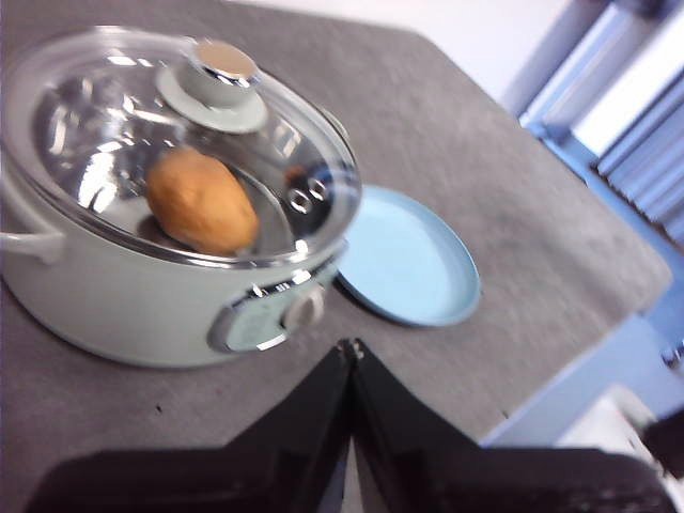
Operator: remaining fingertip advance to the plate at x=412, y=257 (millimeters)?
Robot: 418 mm
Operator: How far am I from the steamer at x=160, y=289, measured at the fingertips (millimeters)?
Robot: 172 mm
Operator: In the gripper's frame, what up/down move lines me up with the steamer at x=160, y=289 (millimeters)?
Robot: down: 39 mm
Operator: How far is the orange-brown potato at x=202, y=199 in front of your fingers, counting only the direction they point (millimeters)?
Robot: 224 mm
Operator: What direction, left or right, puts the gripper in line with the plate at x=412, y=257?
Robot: right
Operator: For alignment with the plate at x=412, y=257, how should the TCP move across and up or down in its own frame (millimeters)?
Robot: right: 73 mm, down: 127 mm
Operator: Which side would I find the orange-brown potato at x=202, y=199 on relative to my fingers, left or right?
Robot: left
